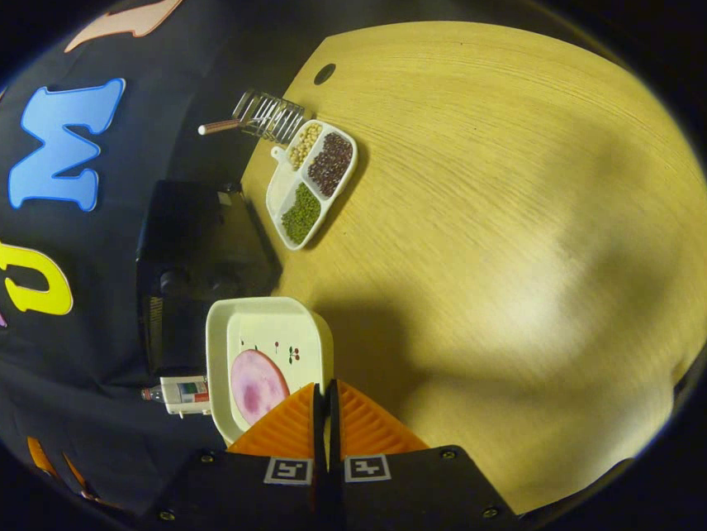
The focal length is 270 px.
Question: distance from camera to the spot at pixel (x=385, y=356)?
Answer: That's 20.5 cm.

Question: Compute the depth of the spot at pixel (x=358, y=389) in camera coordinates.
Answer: Close to 22.3 cm.

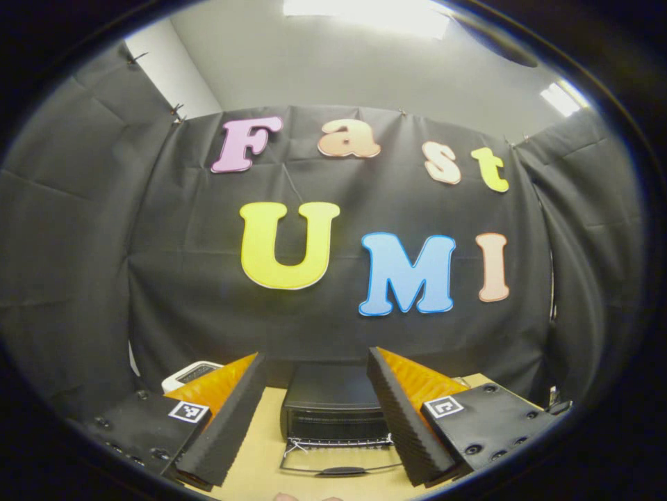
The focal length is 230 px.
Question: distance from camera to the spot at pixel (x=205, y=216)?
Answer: That's 73.7 cm.

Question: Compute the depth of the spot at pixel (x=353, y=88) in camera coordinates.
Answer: Close to 176.4 cm.

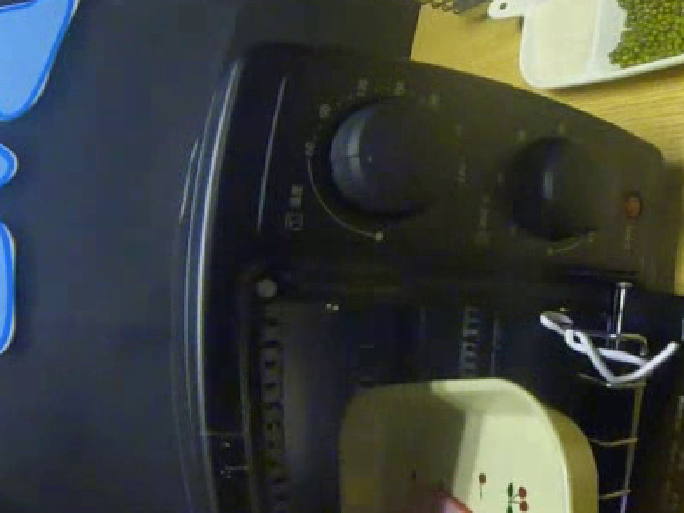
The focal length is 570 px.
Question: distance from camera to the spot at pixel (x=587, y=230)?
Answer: That's 17.3 cm.

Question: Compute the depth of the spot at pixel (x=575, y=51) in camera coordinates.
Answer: Close to 26.1 cm.

